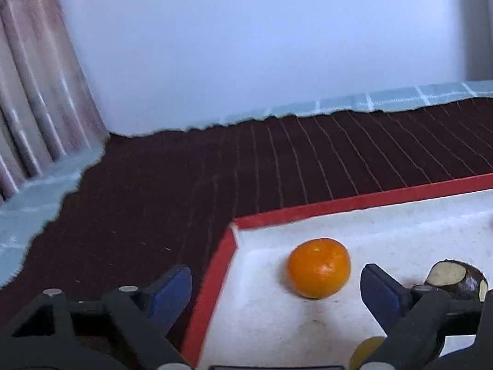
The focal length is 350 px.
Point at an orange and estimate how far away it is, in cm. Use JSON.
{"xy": [319, 266], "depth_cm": 21.8}
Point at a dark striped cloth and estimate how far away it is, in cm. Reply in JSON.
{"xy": [280, 166], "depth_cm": 41.4}
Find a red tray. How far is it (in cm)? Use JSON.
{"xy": [401, 196], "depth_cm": 25.8}
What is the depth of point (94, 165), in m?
0.594
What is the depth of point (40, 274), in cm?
32.6
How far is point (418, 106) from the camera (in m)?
0.496
